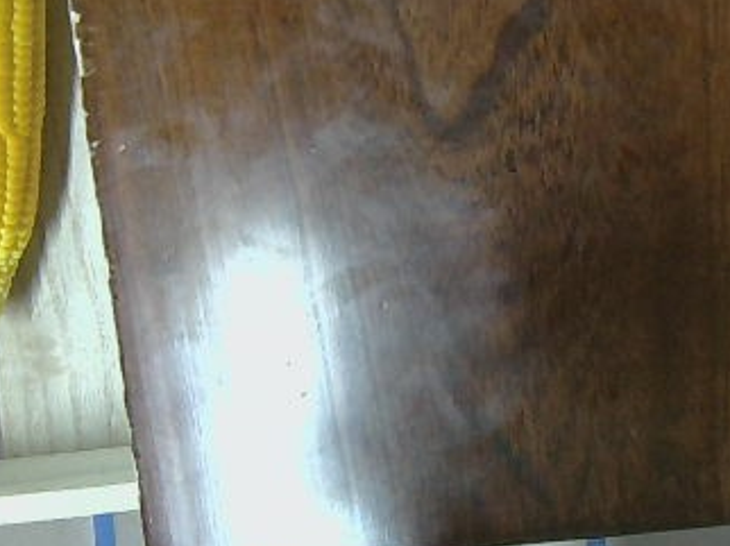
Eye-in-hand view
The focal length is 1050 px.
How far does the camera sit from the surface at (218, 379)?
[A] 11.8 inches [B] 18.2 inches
[A] 11.8 inches
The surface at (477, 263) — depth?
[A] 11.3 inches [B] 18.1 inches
[A] 11.3 inches
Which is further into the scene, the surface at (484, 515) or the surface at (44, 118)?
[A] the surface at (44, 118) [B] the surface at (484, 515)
[A] the surface at (44, 118)
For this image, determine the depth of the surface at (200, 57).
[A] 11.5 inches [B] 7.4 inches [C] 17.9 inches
[A] 11.5 inches
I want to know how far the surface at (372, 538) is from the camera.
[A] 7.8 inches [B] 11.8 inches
[B] 11.8 inches
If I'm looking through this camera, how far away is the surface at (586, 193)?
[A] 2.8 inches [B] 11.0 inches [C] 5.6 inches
[B] 11.0 inches
